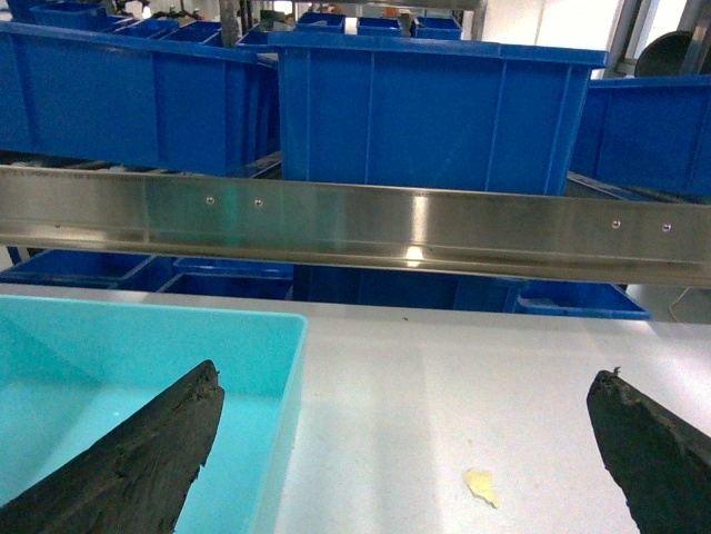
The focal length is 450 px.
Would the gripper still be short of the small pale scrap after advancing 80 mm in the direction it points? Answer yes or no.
Yes.
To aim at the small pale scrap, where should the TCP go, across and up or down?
Right by 86 mm; down by 269 mm.
